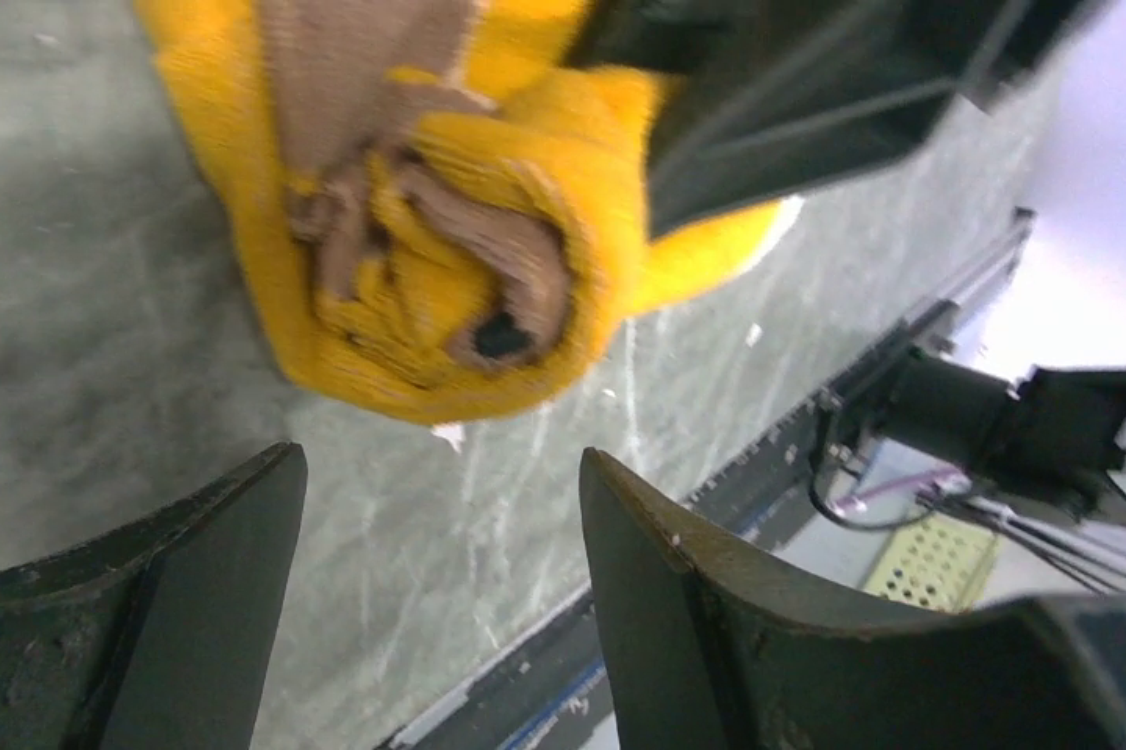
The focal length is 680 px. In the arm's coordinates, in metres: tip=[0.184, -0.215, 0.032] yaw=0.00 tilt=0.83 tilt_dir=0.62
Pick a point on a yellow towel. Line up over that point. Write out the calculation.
Yellow towel: at (532, 149)
Going straight down, the gripper lands at: (366, 409)
Error right in the image ~ -0.004 m
Error up in the image ~ 0.068 m
Image right, in the arm's axes = (cos(yaw), sin(yaw)) = (cos(0.00), sin(0.00)) = (1.000, 0.000)
Image up, in the arm's axes = (-sin(yaw), cos(yaw)) = (0.000, 1.000)
Move = error right * image right + error up * image up = -0.004 * (1.000, 0.000) + 0.068 * (0.000, 1.000) = (-0.004, 0.068) m
New position = tip + move = (0.184, -0.215) + (-0.004, 0.068) = (0.180, -0.147) m
Distance to move = sqrt((-0.004)**2 + 0.068**2) = 0.068 m
Lined up already (within 0.02 m)? 0.068 >= 0.02, so no
